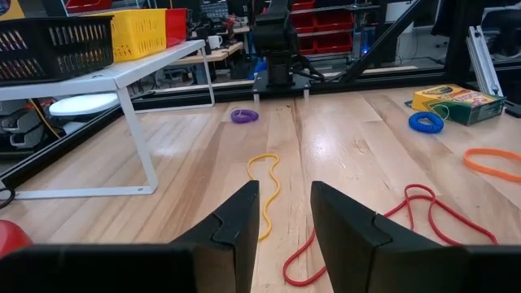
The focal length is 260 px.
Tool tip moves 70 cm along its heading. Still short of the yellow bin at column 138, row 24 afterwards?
No.
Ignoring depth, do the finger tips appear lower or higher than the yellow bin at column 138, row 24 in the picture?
Lower.
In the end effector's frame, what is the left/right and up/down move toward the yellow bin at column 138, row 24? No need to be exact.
Left 17 cm, then up 9 cm.
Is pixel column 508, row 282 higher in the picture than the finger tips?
No.
